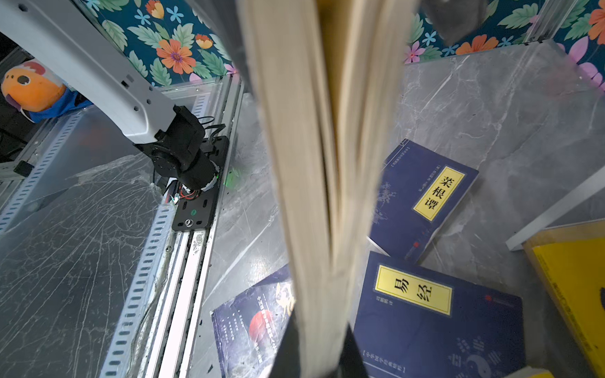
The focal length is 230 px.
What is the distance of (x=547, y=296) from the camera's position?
0.909ft

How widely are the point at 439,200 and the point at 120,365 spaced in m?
0.51

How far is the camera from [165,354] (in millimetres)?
340

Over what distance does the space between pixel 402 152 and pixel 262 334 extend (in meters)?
0.34

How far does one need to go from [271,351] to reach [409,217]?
0.840ft

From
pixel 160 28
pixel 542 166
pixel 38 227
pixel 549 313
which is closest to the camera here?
pixel 549 313

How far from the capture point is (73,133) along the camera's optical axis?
0.63 meters

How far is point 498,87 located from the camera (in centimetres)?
44.1

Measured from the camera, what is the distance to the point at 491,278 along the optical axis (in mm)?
299

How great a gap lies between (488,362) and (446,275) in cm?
9.0

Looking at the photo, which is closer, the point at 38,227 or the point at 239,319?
the point at 239,319

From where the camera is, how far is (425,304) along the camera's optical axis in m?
0.29

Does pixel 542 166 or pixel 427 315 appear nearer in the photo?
pixel 427 315

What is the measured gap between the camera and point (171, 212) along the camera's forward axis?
45.1cm

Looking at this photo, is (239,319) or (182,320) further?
(182,320)

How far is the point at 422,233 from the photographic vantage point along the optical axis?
0.33m

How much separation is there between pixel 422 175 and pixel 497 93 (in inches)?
10.00

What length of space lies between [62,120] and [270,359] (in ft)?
2.65

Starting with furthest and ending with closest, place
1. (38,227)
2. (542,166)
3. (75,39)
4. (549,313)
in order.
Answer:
(38,227) > (542,166) > (549,313) > (75,39)

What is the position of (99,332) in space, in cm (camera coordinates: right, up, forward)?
(-29.9, -19.9, 37.3)

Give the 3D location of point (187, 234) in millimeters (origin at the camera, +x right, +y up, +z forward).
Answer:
(-200, -74, 424)

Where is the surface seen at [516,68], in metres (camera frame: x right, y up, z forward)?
(0.449, 0.237, 0.454)

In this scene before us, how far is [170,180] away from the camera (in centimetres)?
44.0
